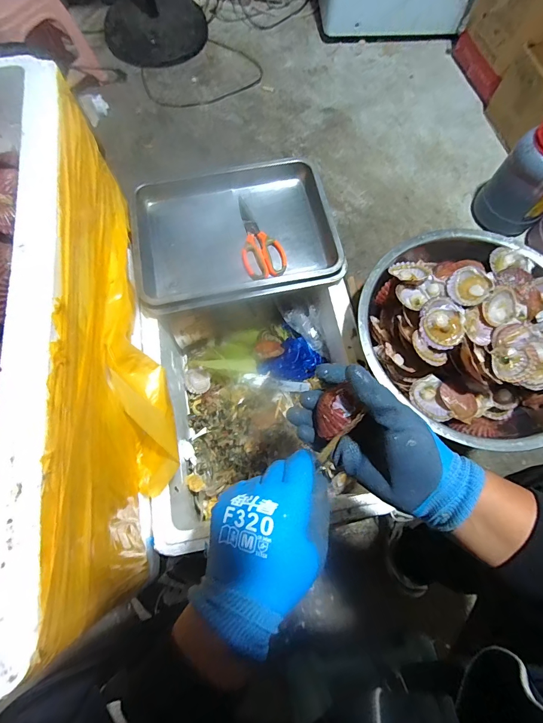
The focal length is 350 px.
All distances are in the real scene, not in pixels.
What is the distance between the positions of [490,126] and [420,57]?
18.10 inches

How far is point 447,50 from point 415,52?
0.129 m

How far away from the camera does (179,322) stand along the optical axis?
2.416ft

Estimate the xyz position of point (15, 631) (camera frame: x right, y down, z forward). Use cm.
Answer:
(-18.4, 19.4, 25.3)

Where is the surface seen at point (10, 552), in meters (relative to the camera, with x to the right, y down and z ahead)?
(-0.197, 0.144, 0.265)

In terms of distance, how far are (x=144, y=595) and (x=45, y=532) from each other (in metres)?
0.547

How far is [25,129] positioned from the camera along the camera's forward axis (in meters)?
0.398

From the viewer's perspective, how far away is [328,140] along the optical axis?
1.188 metres

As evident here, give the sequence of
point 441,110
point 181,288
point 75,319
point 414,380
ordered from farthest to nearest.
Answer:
1. point 441,110
2. point 181,288
3. point 414,380
4. point 75,319

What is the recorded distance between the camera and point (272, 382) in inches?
28.35

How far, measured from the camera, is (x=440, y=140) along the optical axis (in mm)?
1178

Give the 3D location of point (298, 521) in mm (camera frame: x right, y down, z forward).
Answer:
(22, 128, 281)

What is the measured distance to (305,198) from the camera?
751 mm

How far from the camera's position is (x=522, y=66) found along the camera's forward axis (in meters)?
1.059

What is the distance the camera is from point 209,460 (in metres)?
0.677

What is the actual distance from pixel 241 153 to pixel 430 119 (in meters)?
0.685

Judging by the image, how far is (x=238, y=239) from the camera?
2.347 ft

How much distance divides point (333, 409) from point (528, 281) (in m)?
0.478

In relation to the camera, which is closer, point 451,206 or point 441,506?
point 441,506

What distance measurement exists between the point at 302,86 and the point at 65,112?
3.743 feet

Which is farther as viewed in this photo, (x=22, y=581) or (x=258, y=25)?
(x=258, y=25)

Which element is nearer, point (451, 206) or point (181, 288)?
point (181, 288)

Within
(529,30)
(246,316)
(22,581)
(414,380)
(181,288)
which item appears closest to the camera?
(22,581)
